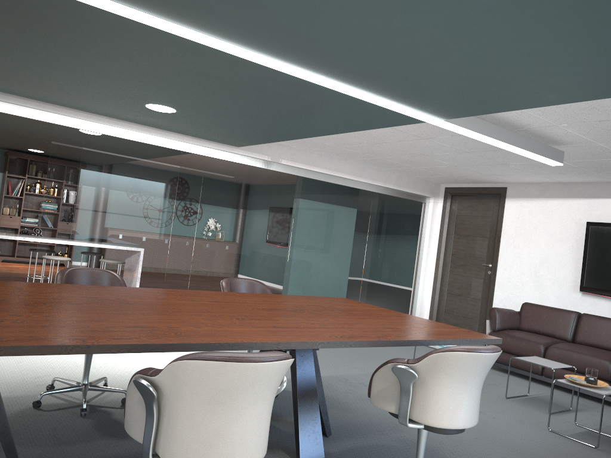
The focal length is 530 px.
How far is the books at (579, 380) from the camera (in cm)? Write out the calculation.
Edges: (567, 376), (588, 384)
Actual size: about 15.3 cm
Size in pixels = sqrt((588 - 567)^2 + (384 - 376)^2) = 22 px
Depth = focal length * actual size / size in pixels = 530 * 15.3 / 22 = 368.6 cm
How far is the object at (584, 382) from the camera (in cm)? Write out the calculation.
Edges: (564, 375), (607, 386)
Actual size: about 31.2 cm
Size in pixels = sqrt((607 - 564)^2 + (386 - 375)^2) = 44 px
Depth = focal length * actual size / size in pixels = 530 * 31.2 / 44 = 375.8 cm
